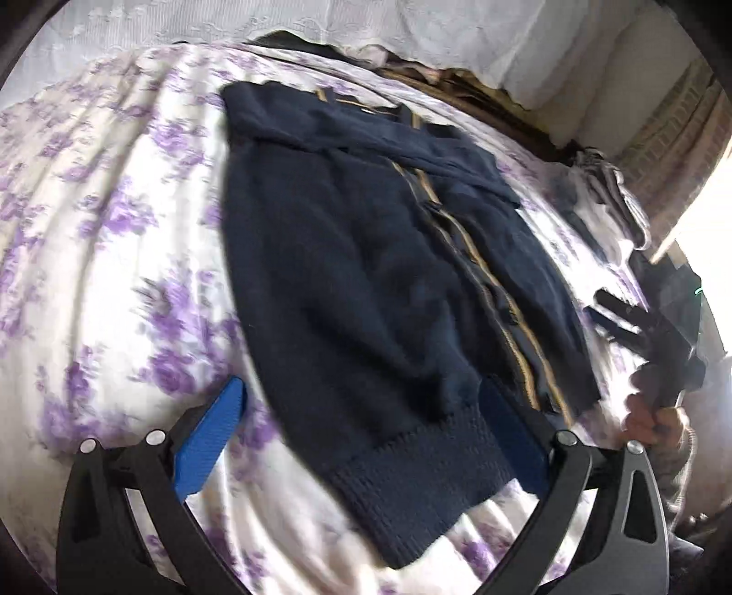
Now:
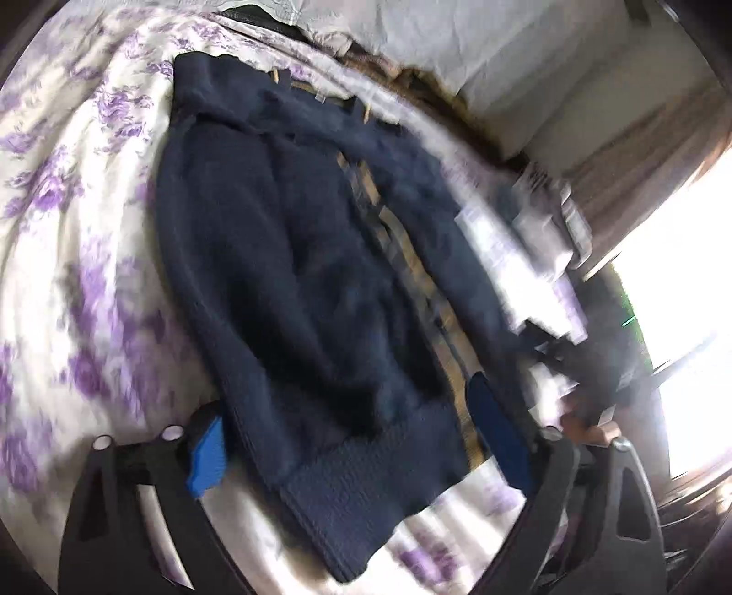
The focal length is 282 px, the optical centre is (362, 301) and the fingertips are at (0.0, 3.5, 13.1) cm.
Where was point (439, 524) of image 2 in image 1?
[506, 516]
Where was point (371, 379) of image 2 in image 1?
[439, 369]
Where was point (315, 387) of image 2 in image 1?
[386, 379]
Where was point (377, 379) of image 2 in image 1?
[446, 369]
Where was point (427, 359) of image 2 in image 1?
[496, 347]
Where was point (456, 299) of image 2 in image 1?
[522, 289]
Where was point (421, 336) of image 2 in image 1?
[490, 326]
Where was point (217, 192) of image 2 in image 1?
[283, 208]
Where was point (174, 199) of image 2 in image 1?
[243, 217]
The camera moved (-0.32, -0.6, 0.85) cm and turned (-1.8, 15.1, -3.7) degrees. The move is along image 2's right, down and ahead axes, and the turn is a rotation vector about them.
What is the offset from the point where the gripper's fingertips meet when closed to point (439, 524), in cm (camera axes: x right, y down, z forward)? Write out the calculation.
In image 1: (506, 516)
Lens distortion: too large to triangulate
Depth ~ 12.3 cm
Right of the camera ~ 4.6 cm
Down from the camera ~ 13.2 cm
Offset = (right, down, depth) - fingertips = (4.6, 13.2, 12.3) - (0.0, 3.5, 13.1) = (4.6, 9.7, -0.8) cm
If I closed now, would that point be between the fingertips? no
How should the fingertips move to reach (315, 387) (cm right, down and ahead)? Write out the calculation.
In image 1: (386, 379)
Lens distortion: too large to triangulate
Depth ~ 12.0 cm
Right of the camera ~ -2.1 cm
Down from the camera ~ 3.8 cm
Offset = (right, down, depth) - fingertips = (-2.1, 3.8, 12.0) - (0.0, 3.5, 13.1) = (-2.1, 0.3, -1.1) cm
If I closed now, would that point be between the fingertips? maybe
